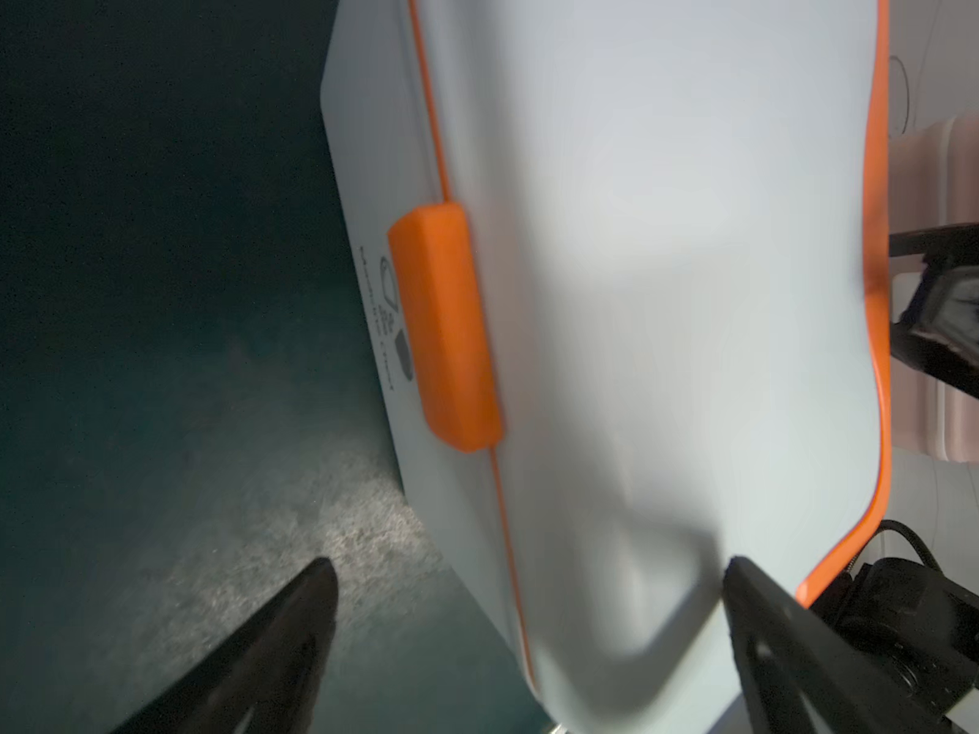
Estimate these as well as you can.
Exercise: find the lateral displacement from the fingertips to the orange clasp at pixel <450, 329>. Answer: Just about 0.6 inches left.
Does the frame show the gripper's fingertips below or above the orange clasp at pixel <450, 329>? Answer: The gripper's fingertips appear below the orange clasp at pixel <450, 329> in the frame.
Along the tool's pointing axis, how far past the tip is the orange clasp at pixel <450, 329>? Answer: Something like 0.4 inches.
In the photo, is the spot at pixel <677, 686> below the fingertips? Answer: Yes.
